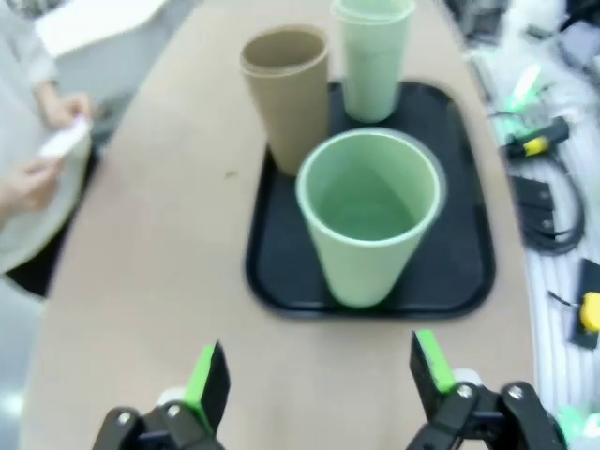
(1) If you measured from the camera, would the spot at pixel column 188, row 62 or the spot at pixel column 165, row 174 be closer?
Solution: the spot at pixel column 165, row 174
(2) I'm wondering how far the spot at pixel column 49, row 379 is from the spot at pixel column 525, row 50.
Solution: 97.6 cm
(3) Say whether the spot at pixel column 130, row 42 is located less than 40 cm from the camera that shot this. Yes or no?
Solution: no
